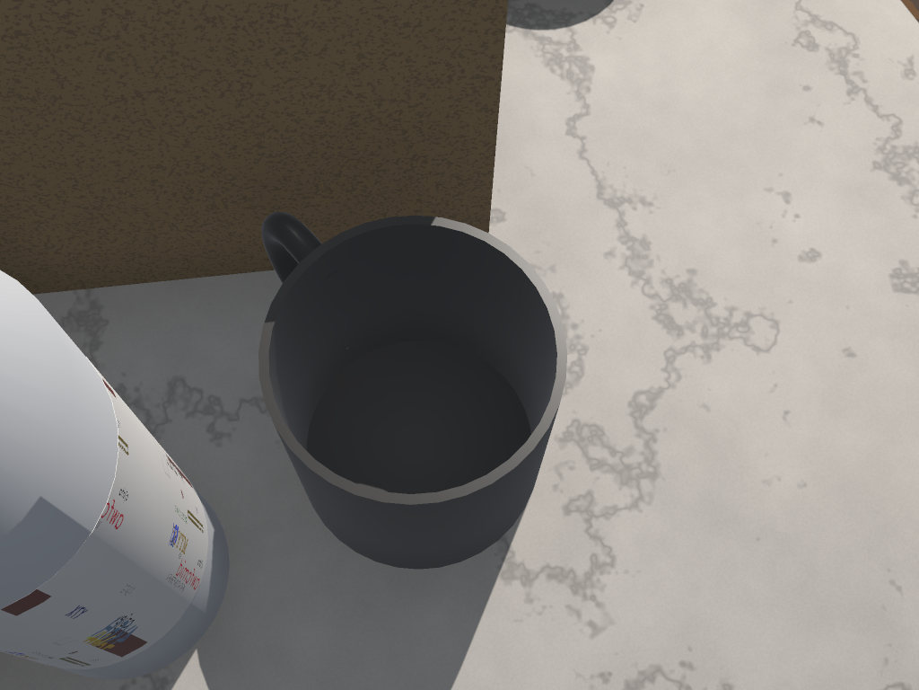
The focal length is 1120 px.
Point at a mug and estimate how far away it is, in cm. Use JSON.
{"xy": [411, 382], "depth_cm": 43.0}
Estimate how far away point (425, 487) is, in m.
0.41
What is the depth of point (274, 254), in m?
0.39
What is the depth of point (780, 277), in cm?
45.3
